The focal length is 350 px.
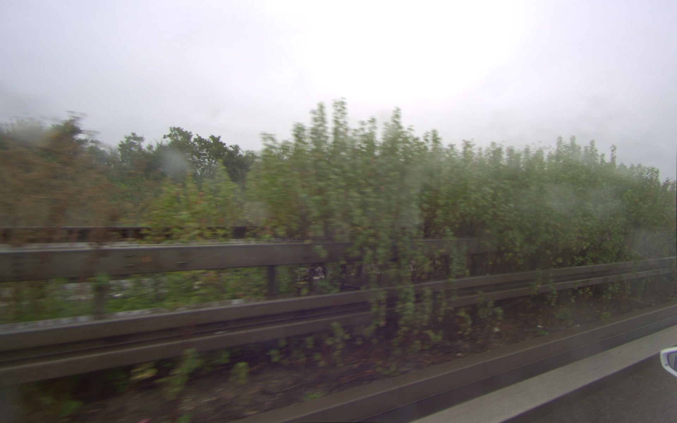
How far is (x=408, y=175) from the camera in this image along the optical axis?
11.1 ft

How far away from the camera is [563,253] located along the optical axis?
488 cm

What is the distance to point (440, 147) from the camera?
3.85 m

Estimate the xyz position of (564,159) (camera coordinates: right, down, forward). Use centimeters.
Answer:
(316, -74, 491)

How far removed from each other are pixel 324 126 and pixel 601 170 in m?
4.56

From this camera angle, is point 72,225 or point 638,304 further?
point 638,304

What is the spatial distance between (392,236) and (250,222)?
2.39m

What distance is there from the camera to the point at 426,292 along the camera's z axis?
310 cm

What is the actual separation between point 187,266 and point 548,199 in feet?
13.4

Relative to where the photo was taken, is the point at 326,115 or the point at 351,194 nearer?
the point at 351,194

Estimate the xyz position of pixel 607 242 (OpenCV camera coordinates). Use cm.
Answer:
(418, 43, 544)

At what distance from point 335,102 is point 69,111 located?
2337 mm

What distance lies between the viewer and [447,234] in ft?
11.3

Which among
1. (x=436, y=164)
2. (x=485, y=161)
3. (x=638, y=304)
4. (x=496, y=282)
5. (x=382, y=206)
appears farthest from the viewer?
(x=638, y=304)

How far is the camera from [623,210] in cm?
570

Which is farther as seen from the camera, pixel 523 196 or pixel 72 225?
pixel 523 196

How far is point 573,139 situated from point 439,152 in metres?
2.94

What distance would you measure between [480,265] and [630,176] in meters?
3.95

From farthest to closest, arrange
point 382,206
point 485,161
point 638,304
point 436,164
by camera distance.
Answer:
point 638,304, point 485,161, point 436,164, point 382,206

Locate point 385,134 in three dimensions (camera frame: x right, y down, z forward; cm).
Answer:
(46, -80, 362)

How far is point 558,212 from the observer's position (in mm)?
4719

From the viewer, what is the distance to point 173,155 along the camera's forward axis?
26.0 m

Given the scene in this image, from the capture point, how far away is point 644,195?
20.4 feet
